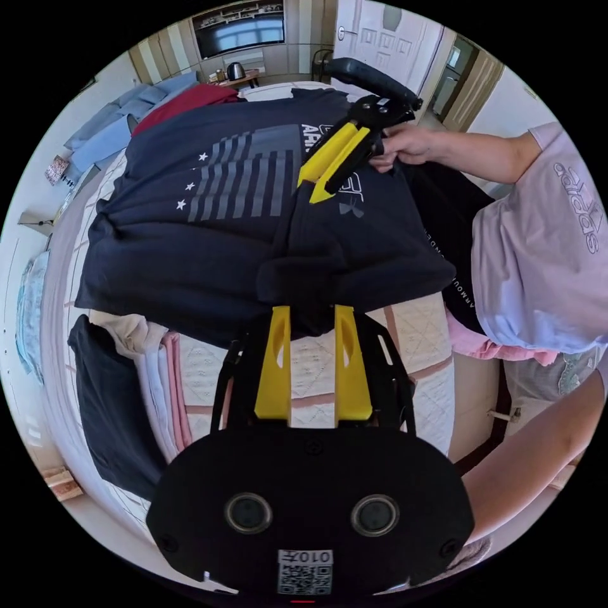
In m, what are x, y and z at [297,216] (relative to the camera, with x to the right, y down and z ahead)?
(-0.011, -0.121, 0.210)

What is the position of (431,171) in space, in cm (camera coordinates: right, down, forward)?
(33.8, -37.3, 31.5)

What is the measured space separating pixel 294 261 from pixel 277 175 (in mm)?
158

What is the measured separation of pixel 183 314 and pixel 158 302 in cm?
4.1

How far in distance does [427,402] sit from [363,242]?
0.233m

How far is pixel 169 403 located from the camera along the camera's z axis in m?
0.160

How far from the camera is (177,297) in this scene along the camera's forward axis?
0.184 m

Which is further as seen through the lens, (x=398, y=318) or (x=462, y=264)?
(x=462, y=264)

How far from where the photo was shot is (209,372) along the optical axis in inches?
7.45

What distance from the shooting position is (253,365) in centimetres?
8.0

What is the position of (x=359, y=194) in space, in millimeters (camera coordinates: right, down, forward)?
(80, -173, 226)

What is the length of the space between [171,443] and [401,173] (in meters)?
0.559

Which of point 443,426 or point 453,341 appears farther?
point 453,341

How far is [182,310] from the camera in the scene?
186 mm

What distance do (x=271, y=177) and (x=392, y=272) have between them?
22.5 centimetres

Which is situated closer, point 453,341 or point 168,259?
point 168,259

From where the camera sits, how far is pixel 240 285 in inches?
7.75

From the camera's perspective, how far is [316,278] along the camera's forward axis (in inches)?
7.71

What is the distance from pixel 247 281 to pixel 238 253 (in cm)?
4.0

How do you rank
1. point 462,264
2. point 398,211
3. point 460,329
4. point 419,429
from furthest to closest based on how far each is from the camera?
1. point 460,329
2. point 462,264
3. point 398,211
4. point 419,429

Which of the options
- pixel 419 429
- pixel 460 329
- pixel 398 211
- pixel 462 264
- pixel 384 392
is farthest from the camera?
pixel 460 329

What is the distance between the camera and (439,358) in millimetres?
200

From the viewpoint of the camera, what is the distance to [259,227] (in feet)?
0.696
